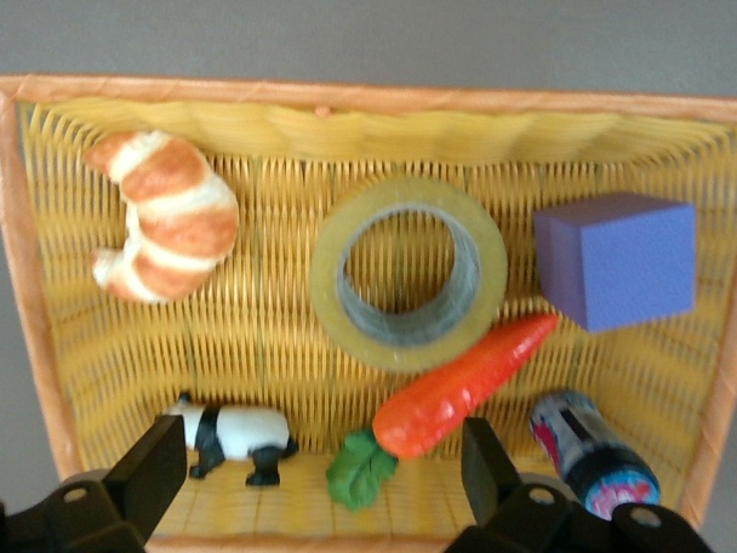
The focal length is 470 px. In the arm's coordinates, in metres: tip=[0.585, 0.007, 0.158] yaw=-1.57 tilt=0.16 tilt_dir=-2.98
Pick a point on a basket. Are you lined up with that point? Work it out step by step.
Basket: at (293, 146)
Going straight down, the gripper lands at: (329, 331)
Gap right in the image ≈ -0.019 m
Gap up in the image ≈ 0.103 m
Image right, in the arm's axes = (cos(yaw), sin(yaw)) = (cos(-1.57), sin(-1.57)) = (0.001, -1.000)
Image up, in the arm's axes = (-sin(yaw), cos(yaw)) = (1.000, 0.001)
Move = gap right · image right + gap up · image up = -0.019 · (0.001, -1.000) + 0.103 · (1.000, 0.001) = (0.103, 0.019) m
New position = tip + move = (0.585, 0.007) + (0.103, 0.019) = (0.688, 0.026) m
Length of the move = √(0.103² + 0.019²) = 0.105 m
Lined up (within 0.02 m)? 0.105 ≥ 0.02, so no
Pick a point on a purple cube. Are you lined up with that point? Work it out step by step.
Purple cube: at (617, 252)
Going straight down, the gripper lands at: (329, 331)
Gap right in the image ≈ 0.153 m
Gap up in the image ≈ 0.045 m
Image right, in the arm's axes = (cos(yaw), sin(yaw)) = (cos(-1.57), sin(-1.57)) = (0.001, -1.000)
Image up, in the arm's axes = (-sin(yaw), cos(yaw)) = (1.000, 0.001)
Move = gap right · image right + gap up · image up = 0.153 · (0.001, -1.000) + 0.045 · (1.000, 0.001) = (0.045, -0.153) m
New position = tip + move = (0.585, 0.007) + (0.045, -0.153) = (0.630, -0.146) m
Length of the move = √(0.045² + (-0.153)²) = 0.159 m
Lined up (within 0.02 m)? 0.159 ≥ 0.02, so no
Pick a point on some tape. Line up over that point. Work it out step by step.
Tape: at (420, 340)
Going straight down, the gripper lands at: (329, 331)
Gap right in the image ≈ 0.053 m
Gap up in the image ≈ -0.011 m
Image right, in the arm's axes = (cos(yaw), sin(yaw)) = (cos(-1.57), sin(-1.57)) = (0.001, -1.000)
Image up, in the arm's axes = (-sin(yaw), cos(yaw)) = (1.000, 0.001)
Move = gap right · image right + gap up · image up = 0.053 · (0.001, -1.000) + (-0.011) · (1.000, 0.001) = (-0.011, -0.053) m
New position = tip + move = (0.585, 0.007) + (-0.011, -0.053) = (0.574, -0.046) m
Length of the move = √((-0.011)² + (-0.053)²) = 0.054 m
Lined up already (within 0.02 m)? 0.054 ≥ 0.02, so no
